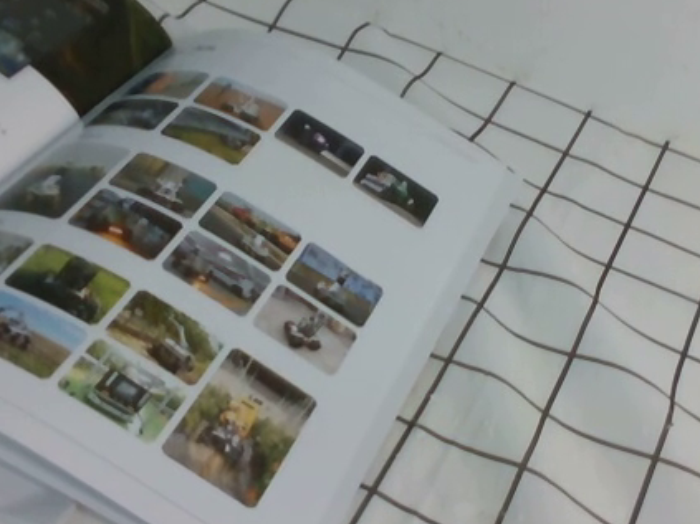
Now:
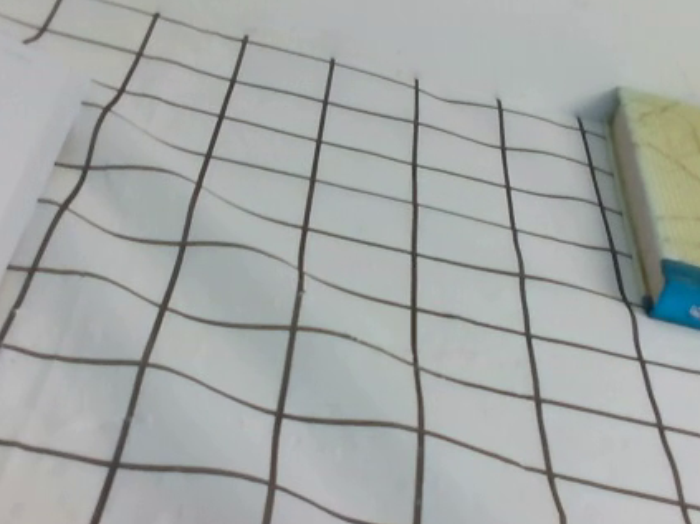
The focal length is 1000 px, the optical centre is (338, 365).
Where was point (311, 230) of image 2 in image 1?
[690, 358]
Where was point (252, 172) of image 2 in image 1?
[645, 289]
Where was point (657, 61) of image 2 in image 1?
out of view
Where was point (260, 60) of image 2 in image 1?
[675, 169]
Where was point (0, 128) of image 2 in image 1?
[443, 226]
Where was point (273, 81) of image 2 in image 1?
[684, 193]
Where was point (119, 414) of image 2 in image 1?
[497, 506]
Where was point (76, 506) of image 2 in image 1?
out of view
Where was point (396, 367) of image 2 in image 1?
out of view
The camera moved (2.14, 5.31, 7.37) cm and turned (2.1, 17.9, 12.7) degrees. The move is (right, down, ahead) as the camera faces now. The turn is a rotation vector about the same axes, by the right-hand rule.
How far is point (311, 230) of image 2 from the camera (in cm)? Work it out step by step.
Match in image 1: (690, 358)
Lens distortion: small
Without the rotation = (690, 358) rotated by (-2.1, -17.9, -12.7) degrees = (361, 355)
Shift in y = 355 - 230 = 125 px
Pixels from centre = 355 - 365 = -10 px
Depth = (focal length · move down - pixels from centre · move ahead) / shift = (1000 · 5.31 - (-10) · 7.37) / 125 = (5310 - (-73.7)) / 125 = 5383.7 / 125 = 43.1 cm
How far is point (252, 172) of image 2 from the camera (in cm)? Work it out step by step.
Match in image 1: (645, 289)
Lens distortion: small
Without the rotation = (645, 289) rotated by (-2.1, -17.9, -12.7) degrees = (307, 299)
Shift in y = 299 - 172 = 127 px
Pixels from centre = 299 - 365 = -66 px
Depth = (focal length · move down - pixels from centre · move ahead) / shift = (1000 · 5.31 - (-66) · 7.37) / 127 = (5310 - (-486.42)) / 127 = 5796.42 / 127 = 45.6 cm
